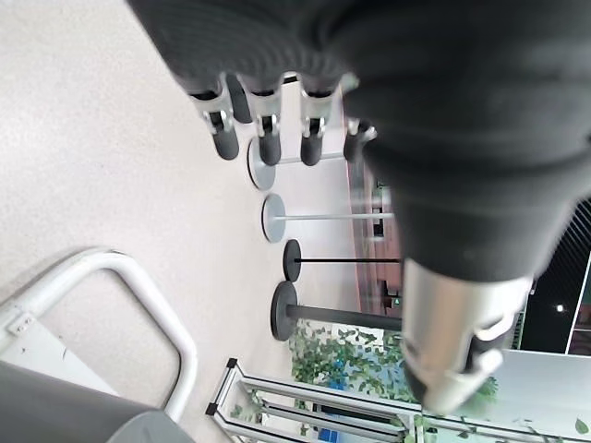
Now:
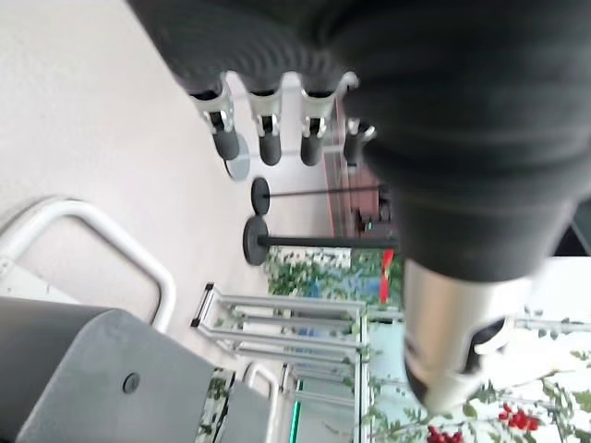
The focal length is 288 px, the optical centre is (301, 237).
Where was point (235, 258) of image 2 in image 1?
[261, 330]
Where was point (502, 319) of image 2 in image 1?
on the gripper
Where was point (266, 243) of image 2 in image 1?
[294, 314]
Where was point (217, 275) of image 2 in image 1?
[241, 349]
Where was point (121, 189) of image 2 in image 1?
[163, 246]
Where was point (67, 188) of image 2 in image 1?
[112, 241]
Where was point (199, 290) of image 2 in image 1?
[220, 366]
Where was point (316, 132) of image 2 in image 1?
on the gripper
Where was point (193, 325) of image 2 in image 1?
[209, 412]
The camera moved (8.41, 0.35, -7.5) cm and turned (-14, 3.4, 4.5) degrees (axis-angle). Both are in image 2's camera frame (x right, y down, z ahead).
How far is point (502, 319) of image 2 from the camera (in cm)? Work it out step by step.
Match in image 1: it moves with the camera, so can't triangulate
Depth ~ 8.1 cm
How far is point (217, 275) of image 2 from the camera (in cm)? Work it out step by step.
Match in image 1: (241, 349)
Lens distortion: small
Without the rotation = (241, 349) rotated by (14, -3.4, -4.5) degrees = (233, 279)
Parallax in x = 233 - 217 = 16 px
Pixels from centre = 233 - 301 = -68 px
Depth = (focal length * move right - pixels from centre * move ahead) / parallax = (288 * 8.41 - (-68) * (-7.5)) / 16 = (2422.08 - 510) / 16 = 1912.08 / 16 = 119.5 cm
